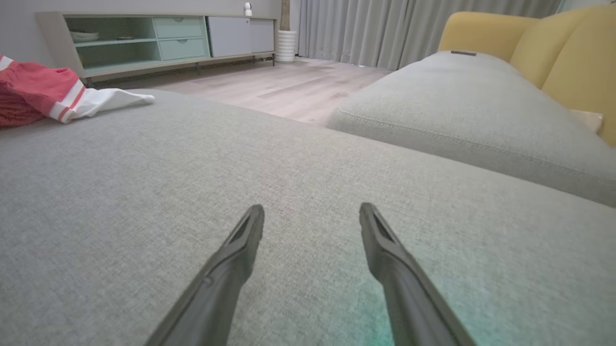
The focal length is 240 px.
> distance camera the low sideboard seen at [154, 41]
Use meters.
around 1.710 meters
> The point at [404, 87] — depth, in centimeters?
around 55.6 centimeters
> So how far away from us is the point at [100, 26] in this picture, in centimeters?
around 152.9 centimeters
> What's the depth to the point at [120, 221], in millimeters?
around 131 millimeters
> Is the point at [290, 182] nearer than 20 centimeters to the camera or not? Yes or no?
yes
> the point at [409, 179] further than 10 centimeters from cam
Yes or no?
yes
